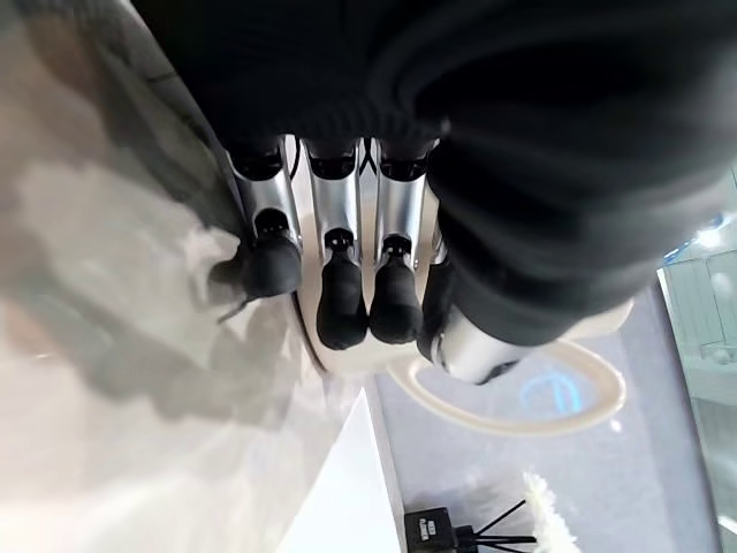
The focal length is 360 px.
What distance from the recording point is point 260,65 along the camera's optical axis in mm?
63

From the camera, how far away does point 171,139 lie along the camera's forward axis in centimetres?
8.5

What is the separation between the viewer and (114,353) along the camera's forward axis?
0.064 metres

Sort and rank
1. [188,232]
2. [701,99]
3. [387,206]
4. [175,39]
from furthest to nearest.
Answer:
1. [387,206]
2. [188,232]
3. [175,39]
4. [701,99]

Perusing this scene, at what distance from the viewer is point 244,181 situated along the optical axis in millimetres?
106

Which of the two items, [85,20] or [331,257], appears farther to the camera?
[331,257]

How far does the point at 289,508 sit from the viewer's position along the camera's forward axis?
0.138m

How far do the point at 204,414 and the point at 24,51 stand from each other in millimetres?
77

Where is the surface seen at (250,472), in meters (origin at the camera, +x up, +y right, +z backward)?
(-0.054, -0.039, -0.111)

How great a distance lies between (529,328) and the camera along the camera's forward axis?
0.087 m

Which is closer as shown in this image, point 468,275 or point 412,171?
point 468,275

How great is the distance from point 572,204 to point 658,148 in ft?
0.040

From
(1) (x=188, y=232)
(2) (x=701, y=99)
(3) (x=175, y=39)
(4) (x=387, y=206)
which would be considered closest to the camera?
(2) (x=701, y=99)

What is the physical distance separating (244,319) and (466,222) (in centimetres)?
7.6

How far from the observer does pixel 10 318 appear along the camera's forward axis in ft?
0.155

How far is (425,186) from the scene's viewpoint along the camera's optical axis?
0.131 metres

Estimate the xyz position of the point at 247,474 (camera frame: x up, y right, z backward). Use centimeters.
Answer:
(-5.3, -3.9, -10.8)

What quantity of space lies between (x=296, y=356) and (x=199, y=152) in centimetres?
8.9

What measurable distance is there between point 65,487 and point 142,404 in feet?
0.059

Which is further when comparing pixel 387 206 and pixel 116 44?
pixel 387 206

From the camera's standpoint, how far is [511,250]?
0.219 feet

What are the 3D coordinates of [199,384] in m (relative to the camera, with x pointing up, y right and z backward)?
(-0.021, -0.044, -0.089)
